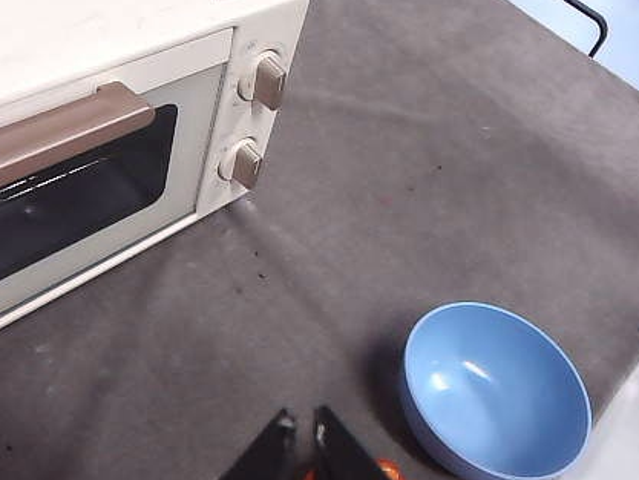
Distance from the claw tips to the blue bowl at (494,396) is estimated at seventeen inches.
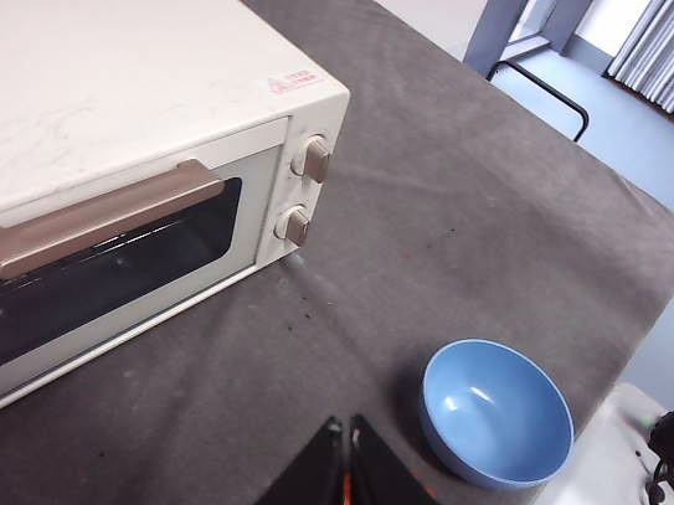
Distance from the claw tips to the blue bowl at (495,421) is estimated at seventeen inches.
